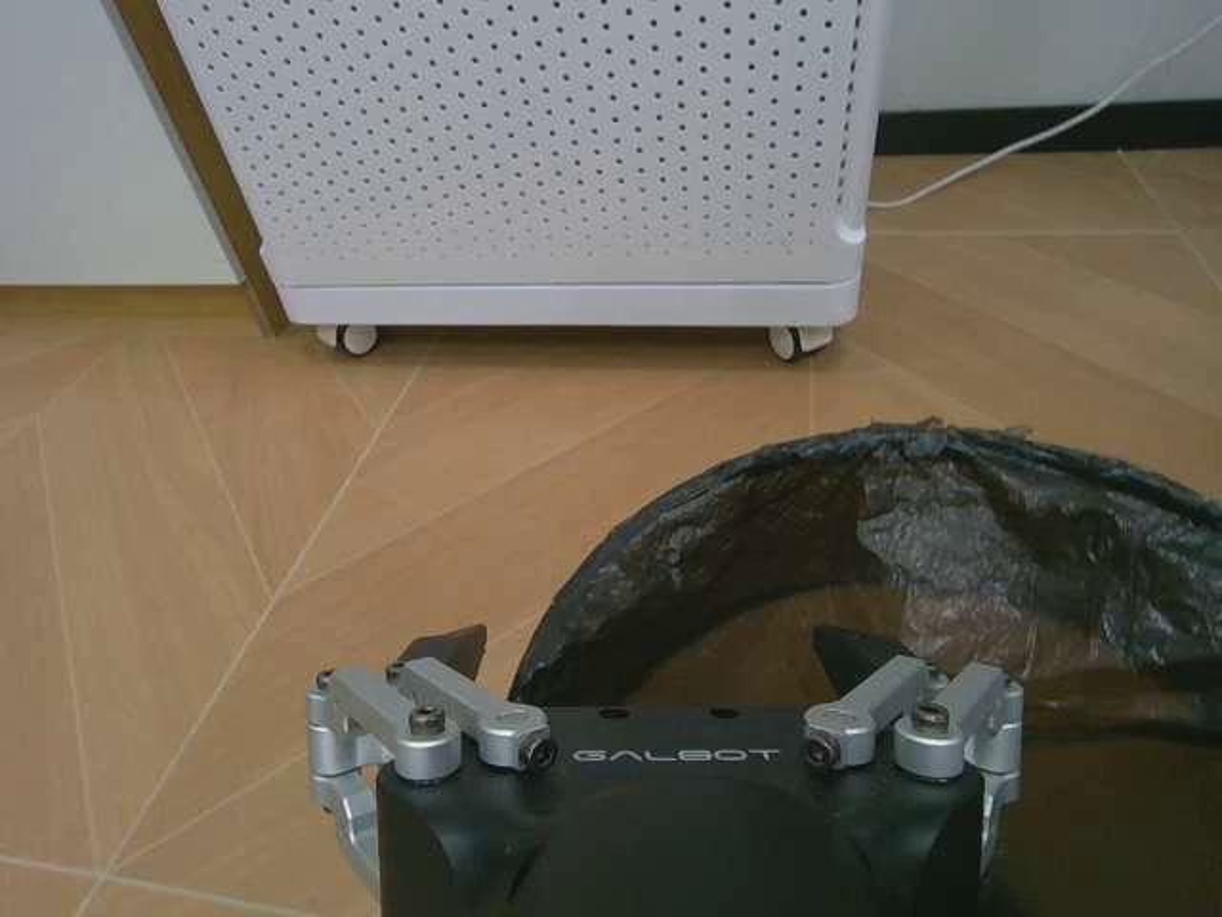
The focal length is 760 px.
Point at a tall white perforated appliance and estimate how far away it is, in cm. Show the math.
Position in the image: (447, 161)
Edge pixels: (237, 175), (867, 175)
Size in pixels = 867 − 237 = 630 px
Actual size ≈ 53.4 cm
Distance from the camera = focal length × actual size / size in pixels = 760 × 53.4 / 630 = 64.4 cm
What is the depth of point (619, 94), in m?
0.556
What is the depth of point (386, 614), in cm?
54.8
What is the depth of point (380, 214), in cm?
65.7
